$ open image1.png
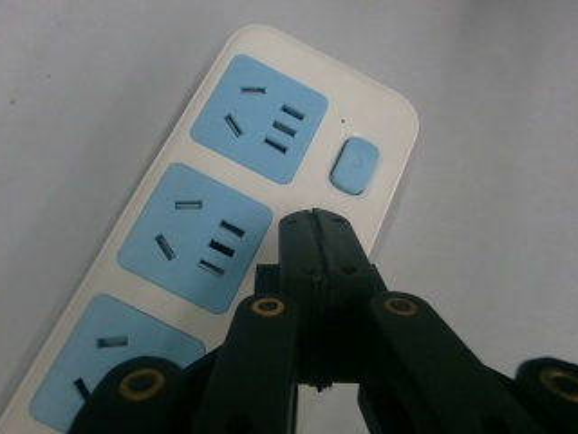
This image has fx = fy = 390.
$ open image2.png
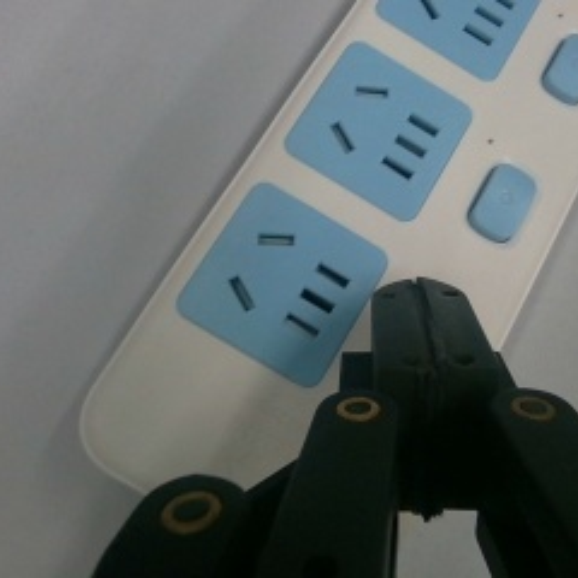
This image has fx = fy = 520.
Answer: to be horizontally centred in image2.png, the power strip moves left.
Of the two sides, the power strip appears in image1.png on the left.
